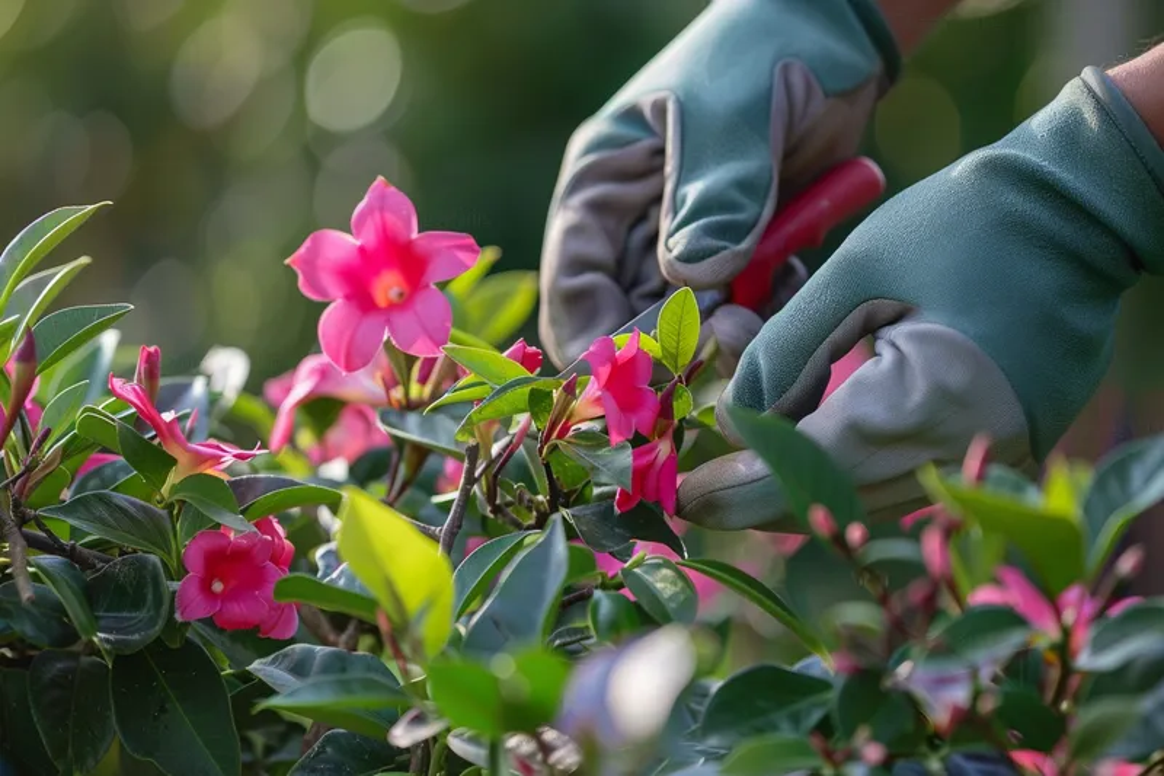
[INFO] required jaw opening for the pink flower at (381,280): 6.3 centimetres.
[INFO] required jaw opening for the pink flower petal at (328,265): 2.6 centimetres.
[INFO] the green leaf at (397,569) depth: 55.8 centimetres.
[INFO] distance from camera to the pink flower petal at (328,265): 73.0 centimetres.
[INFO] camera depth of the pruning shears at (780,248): 83.7 centimetres.
